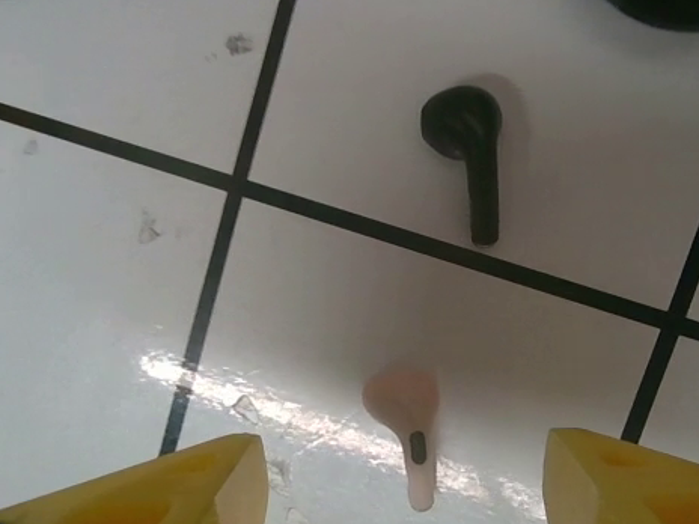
- farther of the spot at (604, 499) and the spot at (565, 30): The spot at (565, 30).
- Euclidean the pink earbud located at (409, 428)–the spot at (157, 152): 8 cm.
- the spot at (543, 357) camera depth: 13 cm.
- estimated depth of the spot at (157, 152): 14 cm.
- the pink earbud located at (409, 428) observed depth: 13 cm.
